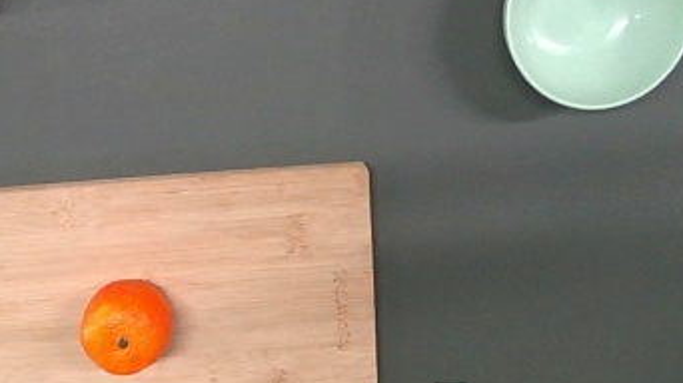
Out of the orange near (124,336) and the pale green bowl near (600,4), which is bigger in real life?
The pale green bowl
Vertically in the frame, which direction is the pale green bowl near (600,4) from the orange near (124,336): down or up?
Up
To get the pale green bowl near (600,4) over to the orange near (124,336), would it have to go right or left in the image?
Left
